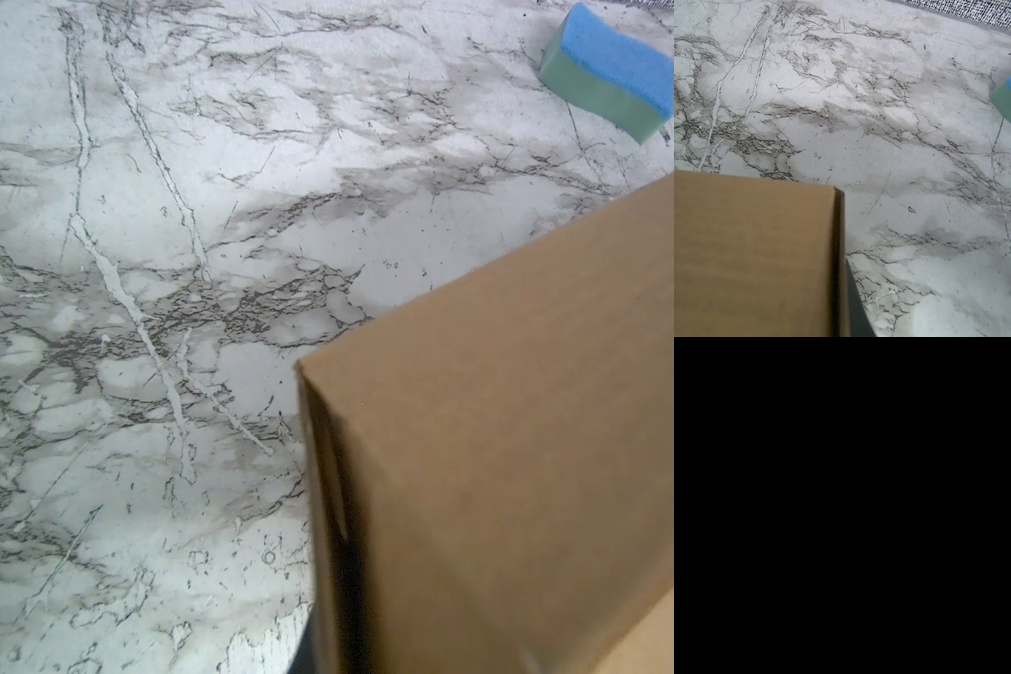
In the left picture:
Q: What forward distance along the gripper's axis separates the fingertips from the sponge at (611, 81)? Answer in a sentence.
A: The forward offset of the sponge at (611, 81) from the gripper's fingertips along the gripper's axis is 30.0 cm.
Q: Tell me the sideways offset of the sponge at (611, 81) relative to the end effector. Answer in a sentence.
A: The lateral move that lines the hand up with the sponge at (611, 81) is 21.1 cm to the right.
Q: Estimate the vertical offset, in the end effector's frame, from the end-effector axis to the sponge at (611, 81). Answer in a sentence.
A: Looking through the wrist camera, the vertical separation between the gripper's forward line and the sponge at (611, 81) is 13.0 cm up.
